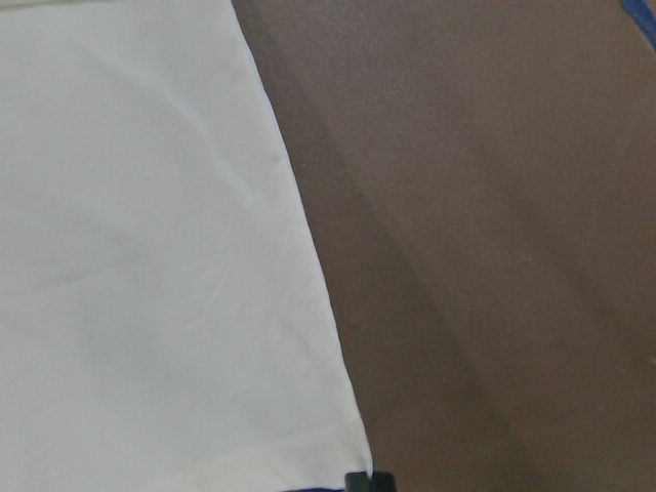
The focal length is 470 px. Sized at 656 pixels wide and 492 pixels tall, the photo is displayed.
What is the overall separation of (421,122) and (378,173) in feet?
0.097

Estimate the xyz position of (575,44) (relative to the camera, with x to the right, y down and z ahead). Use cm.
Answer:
(10.7, -8.7, 20.5)

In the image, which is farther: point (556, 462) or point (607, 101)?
point (607, 101)

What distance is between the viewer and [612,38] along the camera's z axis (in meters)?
0.203

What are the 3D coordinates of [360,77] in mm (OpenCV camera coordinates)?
(14, -76, 215)

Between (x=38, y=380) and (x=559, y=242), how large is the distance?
229 mm

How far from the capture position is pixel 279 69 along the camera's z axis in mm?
221

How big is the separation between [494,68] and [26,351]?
9.54 inches

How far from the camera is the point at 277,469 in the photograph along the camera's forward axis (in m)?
0.186

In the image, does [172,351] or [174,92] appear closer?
[172,351]

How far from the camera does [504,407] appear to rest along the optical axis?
182 mm

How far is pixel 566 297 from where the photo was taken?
18.7cm

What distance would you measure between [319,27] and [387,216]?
97mm

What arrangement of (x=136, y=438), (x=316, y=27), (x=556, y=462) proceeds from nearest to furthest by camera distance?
1. (x=556, y=462)
2. (x=136, y=438)
3. (x=316, y=27)

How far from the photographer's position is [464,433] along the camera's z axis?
182mm

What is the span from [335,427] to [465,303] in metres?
0.071

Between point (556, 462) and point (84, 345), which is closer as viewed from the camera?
point (556, 462)

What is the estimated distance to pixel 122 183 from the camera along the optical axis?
0.721 feet

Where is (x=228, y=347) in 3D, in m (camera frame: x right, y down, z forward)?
(-0.042, 0.043, 0.199)

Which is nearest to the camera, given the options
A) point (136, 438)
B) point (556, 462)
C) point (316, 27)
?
point (556, 462)

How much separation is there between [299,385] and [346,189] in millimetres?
85

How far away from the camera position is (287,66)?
0.221 metres

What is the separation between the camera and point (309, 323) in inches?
7.70
